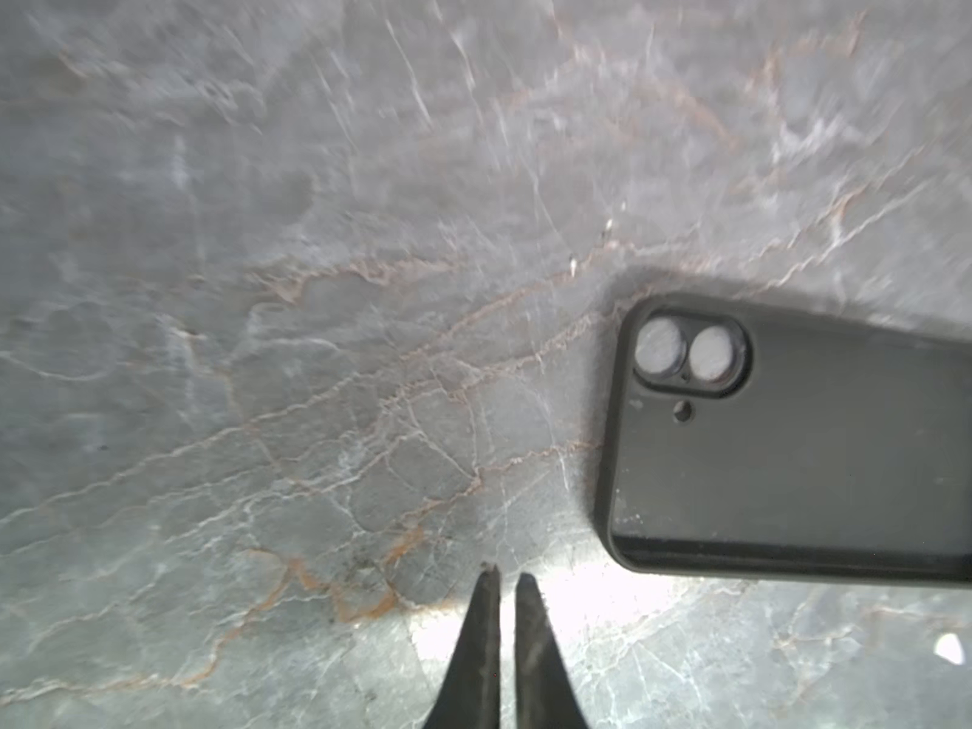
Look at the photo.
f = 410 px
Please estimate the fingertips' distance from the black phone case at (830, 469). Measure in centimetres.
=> 11.3
